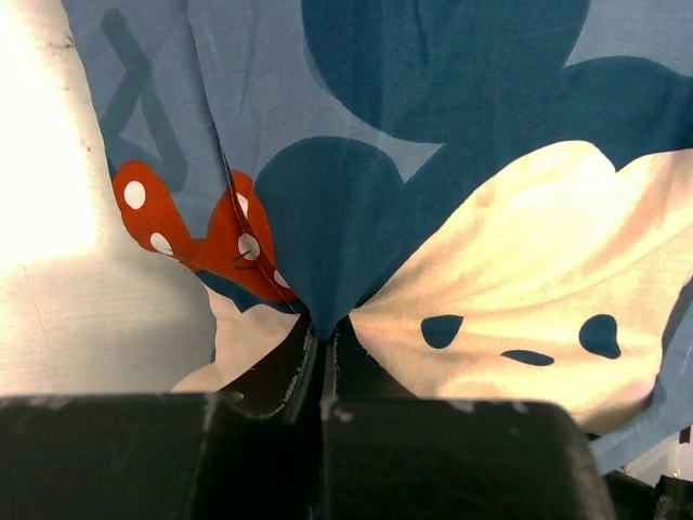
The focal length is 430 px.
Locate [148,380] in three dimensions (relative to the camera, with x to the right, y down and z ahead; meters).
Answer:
(-0.099, 0.058, 0.212)

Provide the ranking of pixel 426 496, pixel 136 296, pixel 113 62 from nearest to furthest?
pixel 426 496 < pixel 113 62 < pixel 136 296

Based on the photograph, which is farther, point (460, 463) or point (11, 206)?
point (11, 206)

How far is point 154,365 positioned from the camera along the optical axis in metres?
0.213

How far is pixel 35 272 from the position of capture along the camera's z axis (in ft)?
0.602

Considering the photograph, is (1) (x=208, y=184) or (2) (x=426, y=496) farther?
(1) (x=208, y=184)

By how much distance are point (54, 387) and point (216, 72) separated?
0.157 metres

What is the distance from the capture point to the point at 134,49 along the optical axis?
0.146 m

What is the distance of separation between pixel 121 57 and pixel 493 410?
0.169 metres

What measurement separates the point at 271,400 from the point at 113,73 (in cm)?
14.1

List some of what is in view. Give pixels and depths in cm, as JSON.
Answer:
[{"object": "red dotted bow", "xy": [184, 222], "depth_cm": 16.3}]

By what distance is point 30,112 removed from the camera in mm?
178

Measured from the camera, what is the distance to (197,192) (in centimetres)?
15.9

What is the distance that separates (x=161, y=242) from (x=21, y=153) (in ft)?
0.254

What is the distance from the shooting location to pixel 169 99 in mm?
149

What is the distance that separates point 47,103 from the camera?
0.594ft

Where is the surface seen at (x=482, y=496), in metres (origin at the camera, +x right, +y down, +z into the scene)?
(0.009, 0.015, 0.028)

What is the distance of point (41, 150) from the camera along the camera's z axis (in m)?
0.181
